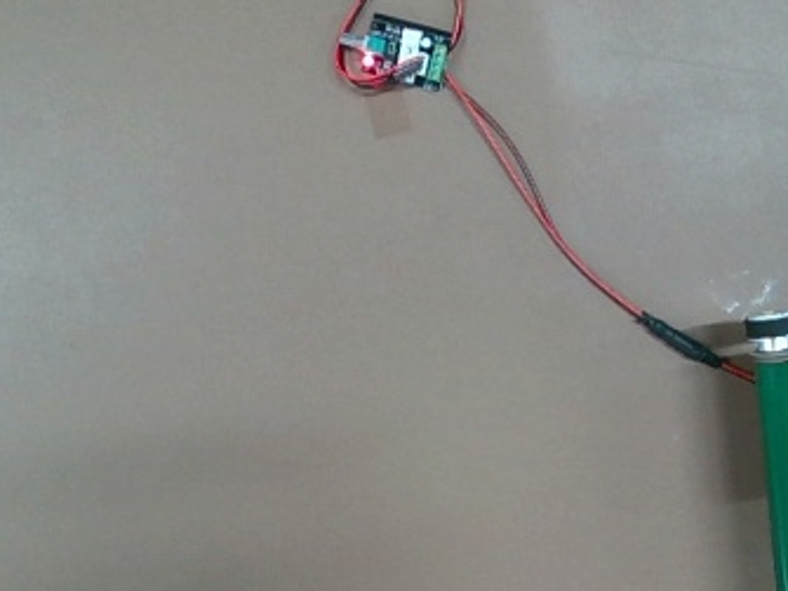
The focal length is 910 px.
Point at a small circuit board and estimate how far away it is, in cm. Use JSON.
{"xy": [394, 38], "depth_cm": 54.1}
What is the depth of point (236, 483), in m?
0.601
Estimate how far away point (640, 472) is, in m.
0.594
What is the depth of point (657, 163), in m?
0.561
